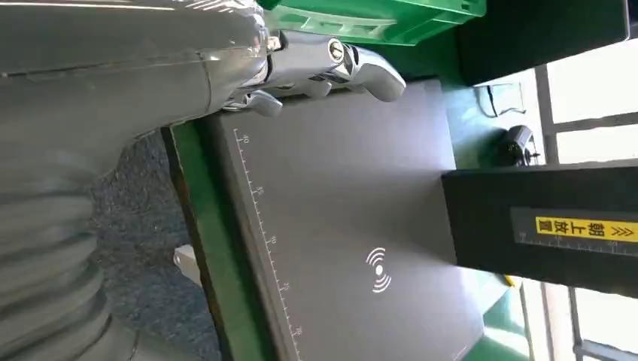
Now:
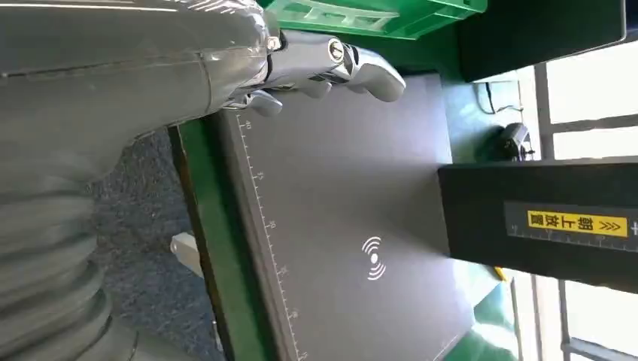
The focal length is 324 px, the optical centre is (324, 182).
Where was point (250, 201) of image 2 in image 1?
[249, 217]
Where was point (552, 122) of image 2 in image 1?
[555, 122]
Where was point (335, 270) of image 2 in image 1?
[340, 284]
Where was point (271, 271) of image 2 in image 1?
[274, 287]
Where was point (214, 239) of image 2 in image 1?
[214, 256]
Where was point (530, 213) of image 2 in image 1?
[538, 220]
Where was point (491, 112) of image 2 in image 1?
[493, 115]
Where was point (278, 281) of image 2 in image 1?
[281, 298]
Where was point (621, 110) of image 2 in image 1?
[625, 107]
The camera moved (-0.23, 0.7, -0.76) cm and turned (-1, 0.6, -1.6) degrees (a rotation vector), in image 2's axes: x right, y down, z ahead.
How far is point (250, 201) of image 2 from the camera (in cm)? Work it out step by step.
Match in image 1: (249, 217)
Lens distortion: small
With the camera's turn undone = (249, 217) rotated by (1, -0.6, 1.6) degrees = (245, 209)
Shift in y = 209 − 201 = 8 px, too small to triangulate
Depth ≈ 30.9 cm
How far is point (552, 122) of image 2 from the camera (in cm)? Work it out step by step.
Match in image 1: (555, 122)
Lens distortion: small
With the camera's turn undone = (555, 122) rotated by (1, -0.6, 1.6) degrees = (552, 123)
Shift in y = 123 − 122 = 1 px, too small to triangulate
Depth ≈ 289.4 cm
